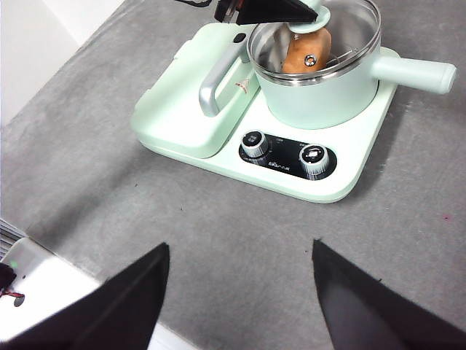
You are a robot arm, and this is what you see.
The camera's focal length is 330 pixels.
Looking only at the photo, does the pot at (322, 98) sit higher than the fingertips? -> Yes.
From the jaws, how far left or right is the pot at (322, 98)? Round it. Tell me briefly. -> Close to 10 cm to the right.
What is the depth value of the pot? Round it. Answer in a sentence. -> It's about 38 cm away.
